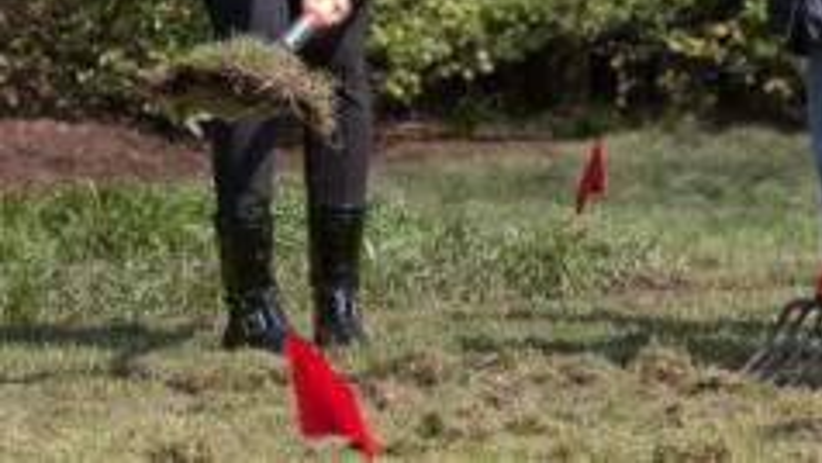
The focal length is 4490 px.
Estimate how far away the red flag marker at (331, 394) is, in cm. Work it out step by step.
Edges: (288, 334), (375, 455)
True span across the view ≈ 26.8 cm
Apparent span = √((375 - 288)² + (455 - 334)²) = 149 px
Depth = focal length × true span / apparent span = 4490 × 26.8 / 149 = 807.6 cm
